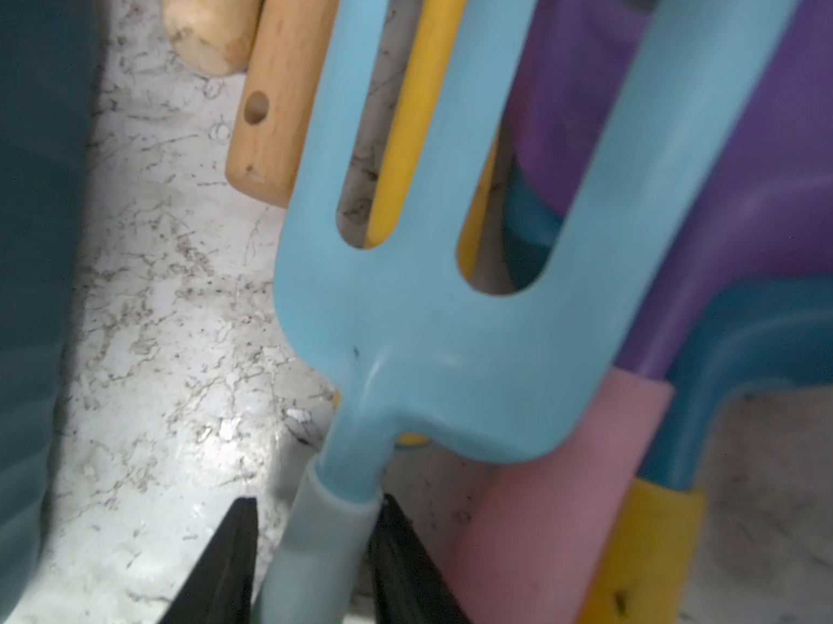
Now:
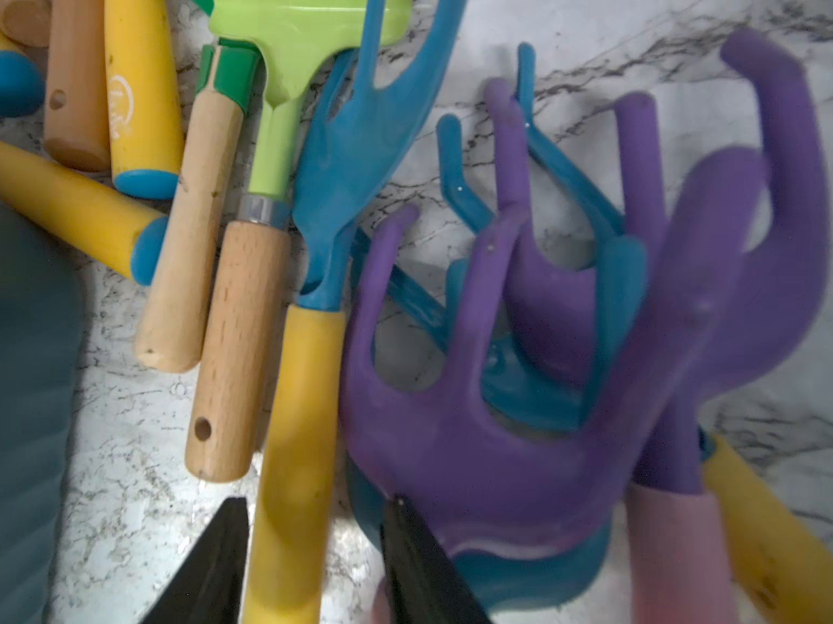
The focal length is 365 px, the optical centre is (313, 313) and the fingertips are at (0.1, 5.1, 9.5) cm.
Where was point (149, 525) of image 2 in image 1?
[181, 308]
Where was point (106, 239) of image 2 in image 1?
out of view
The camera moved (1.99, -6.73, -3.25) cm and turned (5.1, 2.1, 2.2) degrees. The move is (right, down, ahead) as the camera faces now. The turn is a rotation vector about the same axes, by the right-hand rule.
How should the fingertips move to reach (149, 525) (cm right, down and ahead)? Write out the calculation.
Match in image 1: (181, 308)
Lens distortion: small, but non-square pixels can throw off triangulation
Estimated depth ≈ 14.3 cm
Right of the camera ≈ -6.4 cm
Down from the camera ≈ 7.7 cm
Offset = (right, down, depth) - fingertips = (-6.4, 7.7, 14.3) - (0.1, 5.1, 9.5) = (-6.5, 2.6, 4.8) cm
If I closed now, would that point be between the fingertips? no
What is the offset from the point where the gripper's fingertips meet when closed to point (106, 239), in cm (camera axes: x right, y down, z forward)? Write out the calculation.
Match in image 1: out of view, so can't triangulate
Estimated depth ≈ 12.4 cm
Right of the camera ≈ -7.0 cm
Down from the camera ≈ -2.3 cm
Offset = (right, down, depth) - fingertips = (-7.0, -2.3, 12.4) - (0.1, 5.1, 9.5) = (-7.1, -7.4, 2.9) cm
If I closed now, would that point be between the fingertips? no
